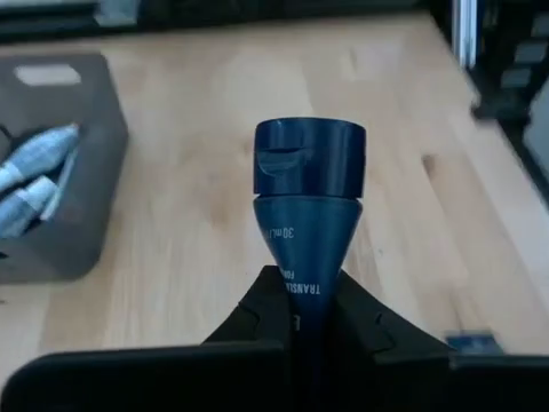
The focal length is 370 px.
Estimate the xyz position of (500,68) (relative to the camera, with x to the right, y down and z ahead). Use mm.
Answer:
(341, -208, 562)

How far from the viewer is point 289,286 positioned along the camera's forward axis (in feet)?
0.27

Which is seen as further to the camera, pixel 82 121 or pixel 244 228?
pixel 82 121

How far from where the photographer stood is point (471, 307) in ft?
0.90

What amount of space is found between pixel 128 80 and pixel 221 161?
7.04 inches

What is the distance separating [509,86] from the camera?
58.9 centimetres

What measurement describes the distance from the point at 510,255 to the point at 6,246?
36.9cm

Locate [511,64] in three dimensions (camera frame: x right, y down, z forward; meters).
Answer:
(0.351, -0.209, 0.551)

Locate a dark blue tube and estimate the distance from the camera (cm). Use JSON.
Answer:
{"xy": [305, 189], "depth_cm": 8.3}

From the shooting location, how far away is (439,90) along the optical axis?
409 mm

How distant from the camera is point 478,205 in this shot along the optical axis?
1.066 ft

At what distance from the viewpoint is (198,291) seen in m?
0.29

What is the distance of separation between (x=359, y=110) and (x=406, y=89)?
0.06 m

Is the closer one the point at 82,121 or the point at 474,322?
the point at 474,322

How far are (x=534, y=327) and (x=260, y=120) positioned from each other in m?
0.30

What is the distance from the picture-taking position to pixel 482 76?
0.42 m

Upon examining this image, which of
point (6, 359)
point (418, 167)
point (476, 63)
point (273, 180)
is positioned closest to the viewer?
point (273, 180)

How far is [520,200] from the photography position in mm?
326
